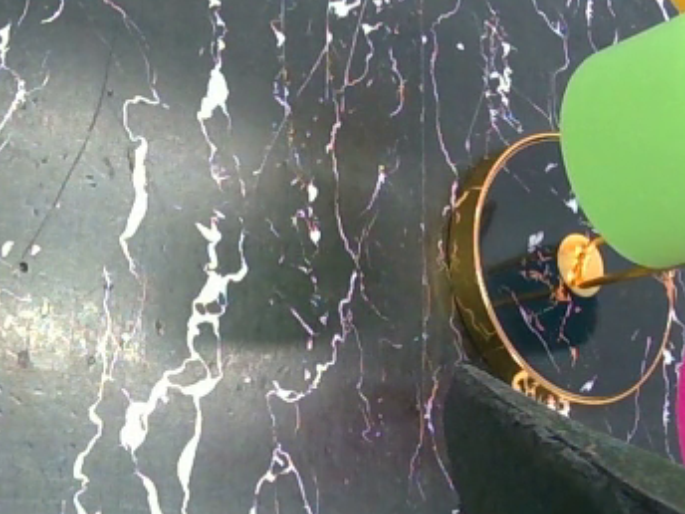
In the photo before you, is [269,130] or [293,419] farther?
[269,130]

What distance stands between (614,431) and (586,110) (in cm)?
26.4

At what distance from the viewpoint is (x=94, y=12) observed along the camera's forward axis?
0.350 m

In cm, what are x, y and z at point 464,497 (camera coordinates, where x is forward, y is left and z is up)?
(13.9, -2.1, -4.2)

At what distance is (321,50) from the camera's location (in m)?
0.418

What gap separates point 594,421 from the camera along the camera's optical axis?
1.546 ft

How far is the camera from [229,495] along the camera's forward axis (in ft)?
1.111

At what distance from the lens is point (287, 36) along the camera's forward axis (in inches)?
16.06

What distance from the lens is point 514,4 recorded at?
510mm

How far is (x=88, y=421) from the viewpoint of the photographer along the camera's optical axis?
0.311 meters

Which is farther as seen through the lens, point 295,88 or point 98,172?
point 295,88

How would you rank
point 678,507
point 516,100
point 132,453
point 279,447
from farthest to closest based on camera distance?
point 516,100
point 279,447
point 132,453
point 678,507

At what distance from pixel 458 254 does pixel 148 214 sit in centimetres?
17.5

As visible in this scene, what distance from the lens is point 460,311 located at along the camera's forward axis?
0.433 meters

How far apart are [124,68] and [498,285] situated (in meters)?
0.221

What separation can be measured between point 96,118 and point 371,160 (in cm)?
14.9

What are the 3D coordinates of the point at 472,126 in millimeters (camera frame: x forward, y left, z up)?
(468, -73, 74)

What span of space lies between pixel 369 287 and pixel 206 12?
0.159 metres

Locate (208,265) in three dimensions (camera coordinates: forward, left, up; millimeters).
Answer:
(356, 62, -4)

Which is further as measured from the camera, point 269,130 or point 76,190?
point 269,130

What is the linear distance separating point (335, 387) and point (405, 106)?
0.533ft

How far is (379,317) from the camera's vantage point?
1.324 ft

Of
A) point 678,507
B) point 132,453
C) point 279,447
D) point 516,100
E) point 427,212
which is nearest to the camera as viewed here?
point 678,507
